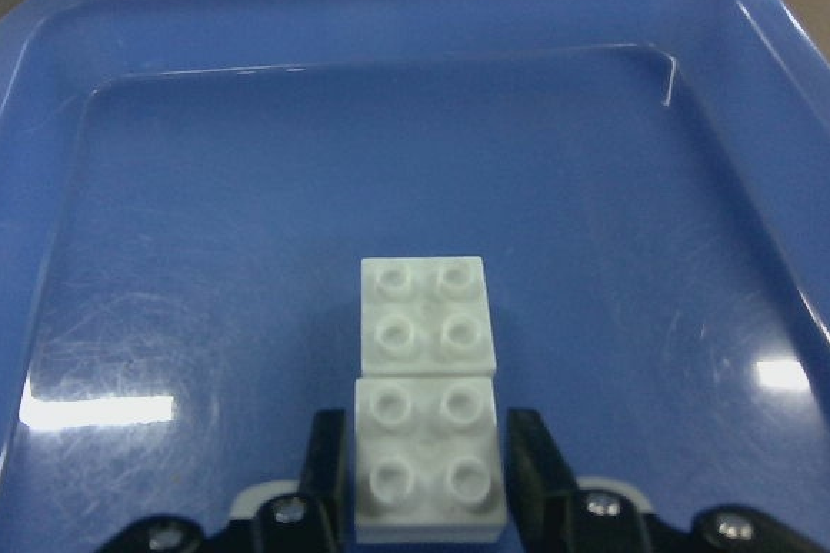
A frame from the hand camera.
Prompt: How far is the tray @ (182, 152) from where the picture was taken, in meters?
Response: Roughly 0.223 m.

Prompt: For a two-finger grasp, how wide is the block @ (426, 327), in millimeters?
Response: roughly 31 mm

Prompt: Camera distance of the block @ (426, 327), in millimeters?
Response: Roughly 161 mm.

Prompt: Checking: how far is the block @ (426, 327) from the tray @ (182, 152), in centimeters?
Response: Around 11.1 cm.

